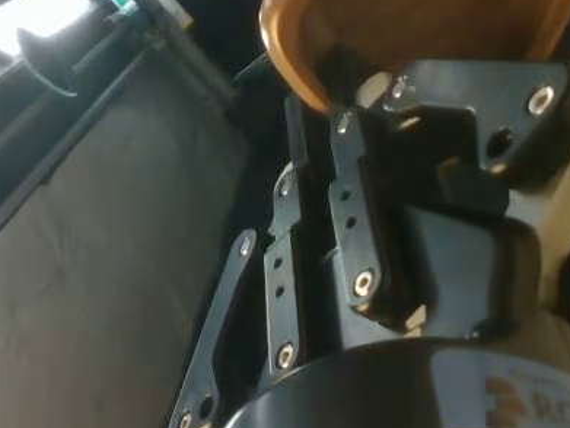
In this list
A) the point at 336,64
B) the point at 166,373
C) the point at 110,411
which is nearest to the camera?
the point at 336,64

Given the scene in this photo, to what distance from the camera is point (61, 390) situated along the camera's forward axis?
8.003 feet

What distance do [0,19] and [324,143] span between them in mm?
3195

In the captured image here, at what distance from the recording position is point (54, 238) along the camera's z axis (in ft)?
9.08

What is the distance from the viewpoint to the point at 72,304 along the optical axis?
2.67 metres

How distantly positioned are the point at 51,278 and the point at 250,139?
1.87m

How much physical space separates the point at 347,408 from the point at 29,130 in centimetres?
305.5

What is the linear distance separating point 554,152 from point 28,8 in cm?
344.7

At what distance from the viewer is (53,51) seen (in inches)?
125.74

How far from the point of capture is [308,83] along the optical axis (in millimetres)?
211

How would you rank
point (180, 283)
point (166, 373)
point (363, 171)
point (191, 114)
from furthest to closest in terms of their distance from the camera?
point (191, 114) > point (180, 283) > point (166, 373) > point (363, 171)

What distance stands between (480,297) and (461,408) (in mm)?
22

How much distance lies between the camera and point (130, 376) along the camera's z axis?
8.878 ft

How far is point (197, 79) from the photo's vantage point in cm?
418.1

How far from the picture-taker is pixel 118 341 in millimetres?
2749

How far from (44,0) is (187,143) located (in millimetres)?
833

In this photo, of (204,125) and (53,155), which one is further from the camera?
(204,125)

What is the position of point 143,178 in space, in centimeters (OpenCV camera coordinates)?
(-54.6, -13.8, 339.5)

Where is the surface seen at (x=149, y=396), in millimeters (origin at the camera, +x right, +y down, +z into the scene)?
(-420, 568, 2726)

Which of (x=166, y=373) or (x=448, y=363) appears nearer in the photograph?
(x=448, y=363)

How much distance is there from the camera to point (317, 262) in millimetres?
167

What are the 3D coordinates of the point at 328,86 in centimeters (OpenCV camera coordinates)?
(1.0, -3.0, 21.2)

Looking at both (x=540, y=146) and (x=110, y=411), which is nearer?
(x=540, y=146)
